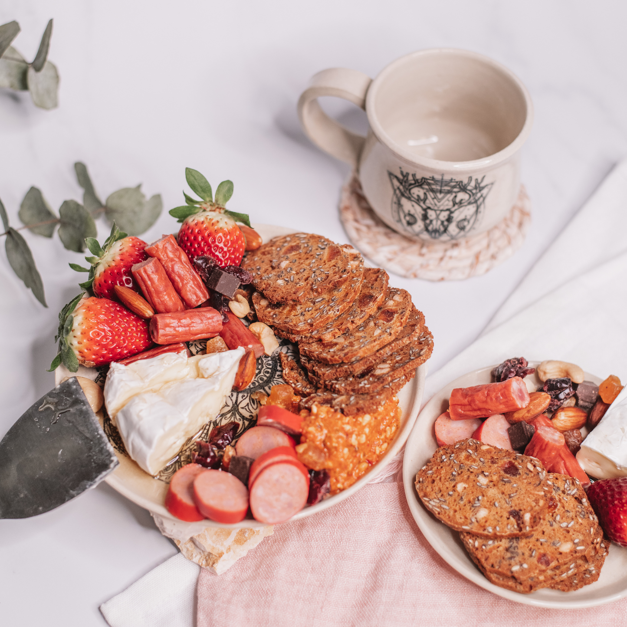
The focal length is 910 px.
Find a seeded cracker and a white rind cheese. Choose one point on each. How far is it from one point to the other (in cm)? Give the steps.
Seeded cracker: at (482, 490), depth ≈ 45.4 cm
White rind cheese: at (173, 405), depth ≈ 44.4 cm
Offset across the image ≈ 15.9 cm
Depth offset = 45.4 - 44.4 = 1.0 cm
Straight-line distance = √(offset across the image² + depth offset²) = √(15.9² + 1.0²) = 15.9 cm
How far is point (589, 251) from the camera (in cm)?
58.6
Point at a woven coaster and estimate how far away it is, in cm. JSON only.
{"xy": [432, 253], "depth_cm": 58.4}
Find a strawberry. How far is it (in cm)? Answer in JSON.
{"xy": [98, 333], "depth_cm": 45.8}
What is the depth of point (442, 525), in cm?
46.6
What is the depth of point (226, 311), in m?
0.494
